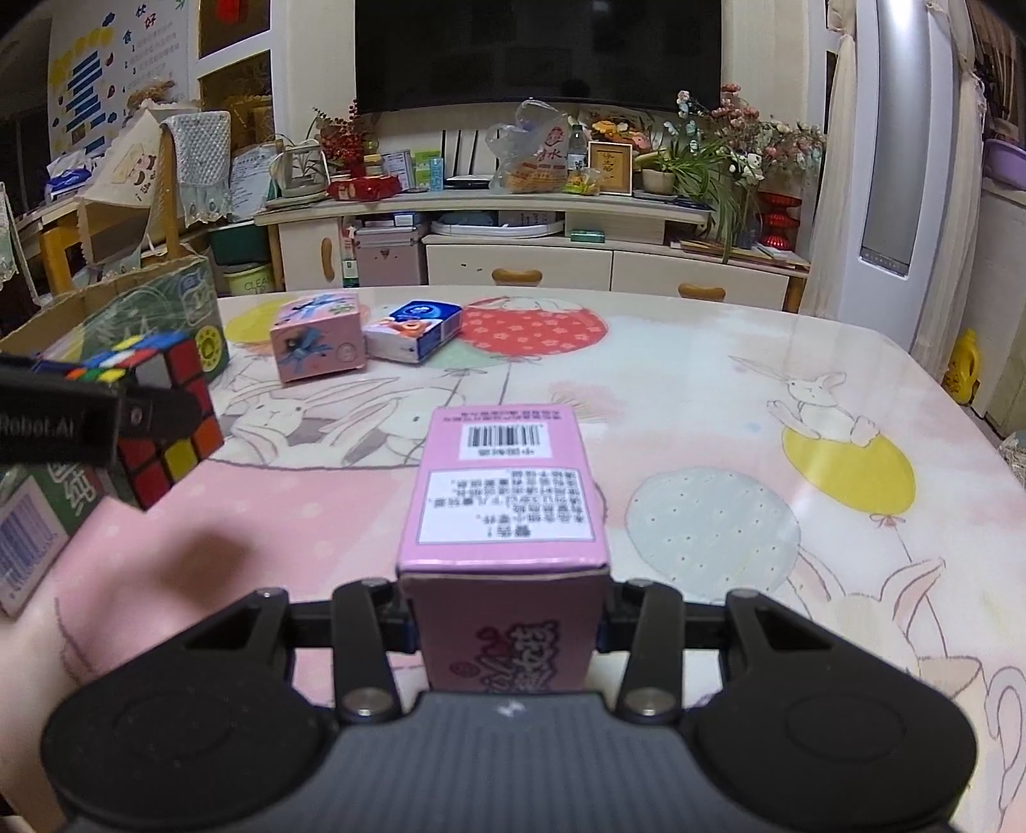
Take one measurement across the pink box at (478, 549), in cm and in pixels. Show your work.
Physical size: about 4.2 cm
Endpoints: (400, 552), (606, 545)
Size in the image = sqrt((606 - 400)^2 + (552 - 545)^2) = 206 px
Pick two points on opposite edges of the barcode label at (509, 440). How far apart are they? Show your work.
Physical size: about 2.4 cm
Endpoints: (460, 441), (549, 440)
Size in the image = sqrt((549 - 460)^2 + (441 - 440)^2) = 89 px
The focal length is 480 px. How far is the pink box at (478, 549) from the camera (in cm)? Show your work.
Distance from the camera = focal length * physical size / size in the image = 480 * 4.2 / 206 = 9.8 cm
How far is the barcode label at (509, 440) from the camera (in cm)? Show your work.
Distance from the camera = focal length * physical size / size in the image = 480 * 2.4 / 89 = 12.9 cm
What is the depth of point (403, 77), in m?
1.109
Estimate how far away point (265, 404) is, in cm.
30.0
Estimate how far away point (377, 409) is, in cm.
29.2
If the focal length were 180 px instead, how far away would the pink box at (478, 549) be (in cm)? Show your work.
Distance from the camera = focal length * physical size / size in the image = 180 * 4.2 / 206 = 3.7 cm
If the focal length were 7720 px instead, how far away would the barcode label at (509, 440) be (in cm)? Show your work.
Distance from the camera = focal length * physical size / size in the image = 7720 * 2.4 / 89 = 208.2 cm
